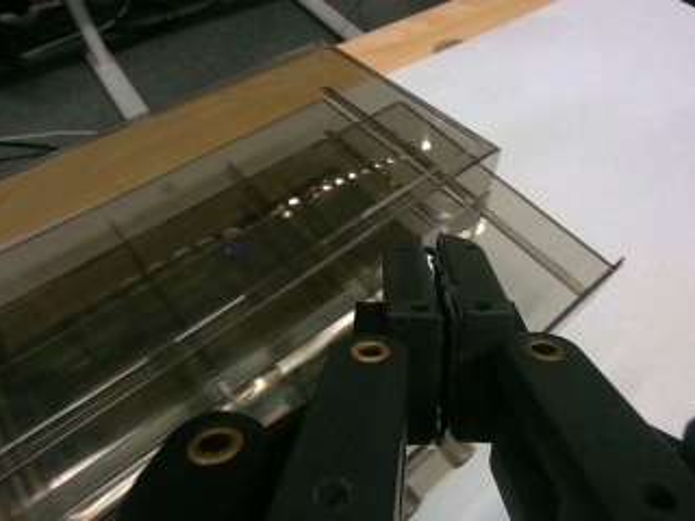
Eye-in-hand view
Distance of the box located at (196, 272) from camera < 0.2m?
no
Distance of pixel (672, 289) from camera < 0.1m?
no
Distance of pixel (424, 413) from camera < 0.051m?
no
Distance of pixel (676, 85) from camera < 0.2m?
no
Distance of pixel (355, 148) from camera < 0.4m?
yes
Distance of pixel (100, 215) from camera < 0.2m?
no
